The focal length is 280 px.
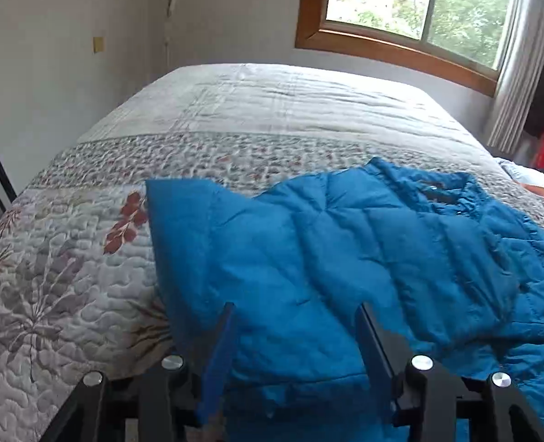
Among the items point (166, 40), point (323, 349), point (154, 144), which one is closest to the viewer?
point (323, 349)

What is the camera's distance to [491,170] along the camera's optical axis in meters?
0.453

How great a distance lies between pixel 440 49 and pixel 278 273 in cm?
200.3

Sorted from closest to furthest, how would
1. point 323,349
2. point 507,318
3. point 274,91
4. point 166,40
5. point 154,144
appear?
point 323,349 → point 507,318 → point 154,144 → point 274,91 → point 166,40

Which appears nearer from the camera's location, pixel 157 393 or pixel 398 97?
pixel 157 393

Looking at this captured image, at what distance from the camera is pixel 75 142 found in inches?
19.11

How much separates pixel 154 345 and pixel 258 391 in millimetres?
109

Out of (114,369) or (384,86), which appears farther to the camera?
(384,86)

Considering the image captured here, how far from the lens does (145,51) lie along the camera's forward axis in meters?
1.416

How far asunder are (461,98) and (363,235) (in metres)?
1.948

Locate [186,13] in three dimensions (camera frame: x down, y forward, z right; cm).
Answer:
(-123.8, 128.6, -53.7)

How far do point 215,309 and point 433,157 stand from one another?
467 mm

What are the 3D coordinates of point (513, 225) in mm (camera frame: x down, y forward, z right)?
(-1, 284, 332)

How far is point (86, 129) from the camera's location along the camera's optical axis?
1.136 meters

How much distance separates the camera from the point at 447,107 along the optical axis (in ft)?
5.048

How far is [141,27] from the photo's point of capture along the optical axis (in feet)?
4.238

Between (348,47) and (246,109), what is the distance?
1.305m

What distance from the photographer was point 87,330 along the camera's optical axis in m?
0.198

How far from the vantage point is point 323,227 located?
0.219 m

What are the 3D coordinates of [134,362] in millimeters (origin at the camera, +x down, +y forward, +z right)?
(108, 183, -112)

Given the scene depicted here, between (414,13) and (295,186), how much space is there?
72.74 inches

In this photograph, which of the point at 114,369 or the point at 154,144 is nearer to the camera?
the point at 114,369

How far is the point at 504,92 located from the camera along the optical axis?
1.274m
